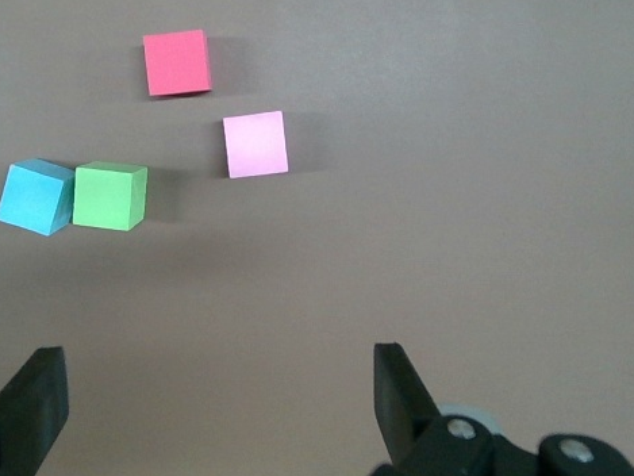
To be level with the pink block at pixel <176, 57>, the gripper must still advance 0.375 metres.
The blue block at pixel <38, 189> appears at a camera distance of 0.533 metres.
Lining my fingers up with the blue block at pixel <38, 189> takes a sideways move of 0.208 metres left.
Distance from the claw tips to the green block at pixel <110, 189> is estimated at 0.392 metres.
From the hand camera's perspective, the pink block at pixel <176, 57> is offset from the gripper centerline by 0.121 metres up.
